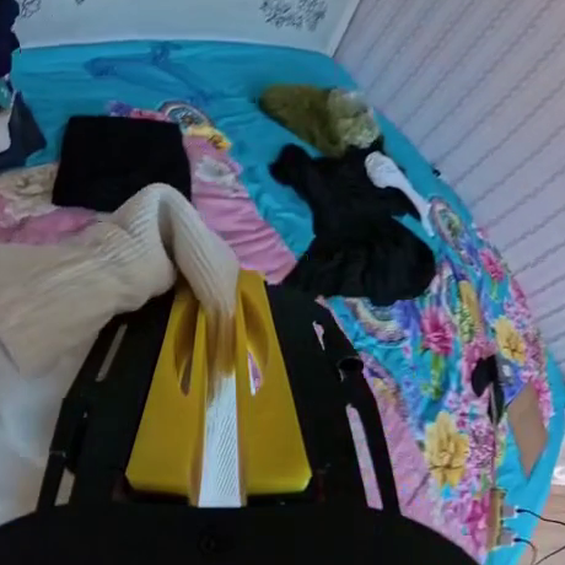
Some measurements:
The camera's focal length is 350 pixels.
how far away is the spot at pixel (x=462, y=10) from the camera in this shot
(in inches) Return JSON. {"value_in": 46.5}
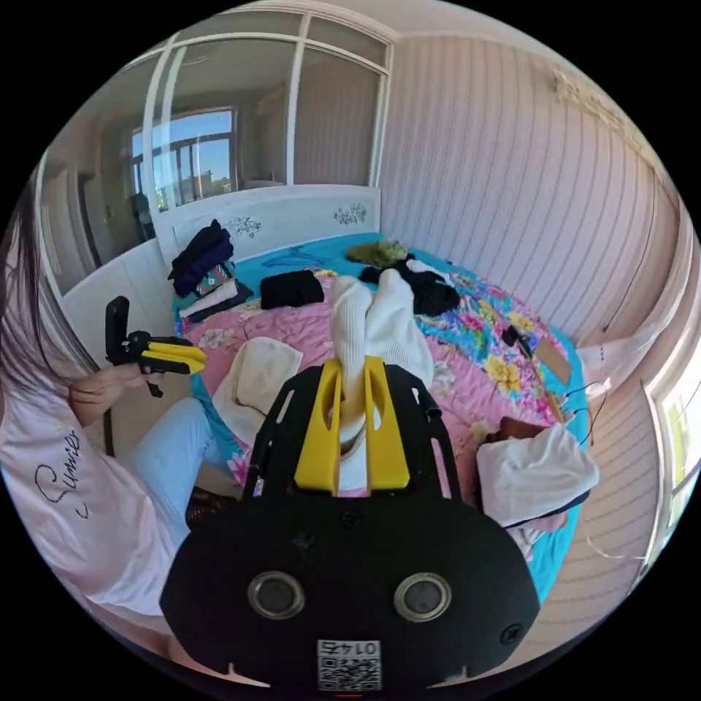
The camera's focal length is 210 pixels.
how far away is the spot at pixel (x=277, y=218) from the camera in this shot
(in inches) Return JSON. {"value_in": 49.1}
